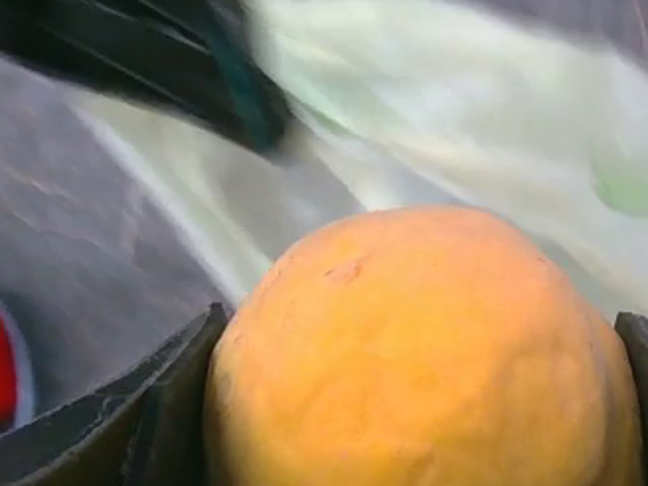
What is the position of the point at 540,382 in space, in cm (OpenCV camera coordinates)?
(3.2, 2.0, 11.0)

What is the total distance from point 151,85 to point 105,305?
0.860 feet

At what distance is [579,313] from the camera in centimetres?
12.4

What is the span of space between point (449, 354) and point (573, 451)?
0.075 feet

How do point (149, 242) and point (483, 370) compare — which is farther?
point (149, 242)

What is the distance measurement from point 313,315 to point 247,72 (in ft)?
0.336

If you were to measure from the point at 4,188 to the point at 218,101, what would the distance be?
0.322 m

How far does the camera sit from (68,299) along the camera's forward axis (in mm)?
455

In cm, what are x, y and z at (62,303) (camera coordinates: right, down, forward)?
(-14.3, 3.3, 45.5)

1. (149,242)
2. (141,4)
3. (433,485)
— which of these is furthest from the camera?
(149,242)

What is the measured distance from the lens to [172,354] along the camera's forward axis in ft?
0.422

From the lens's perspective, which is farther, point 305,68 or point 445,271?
point 305,68

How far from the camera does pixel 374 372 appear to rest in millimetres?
109

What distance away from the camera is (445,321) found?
4.44 inches

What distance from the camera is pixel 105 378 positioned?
43.3 centimetres

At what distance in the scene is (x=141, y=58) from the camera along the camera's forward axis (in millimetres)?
204

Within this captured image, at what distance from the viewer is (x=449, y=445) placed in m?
0.103
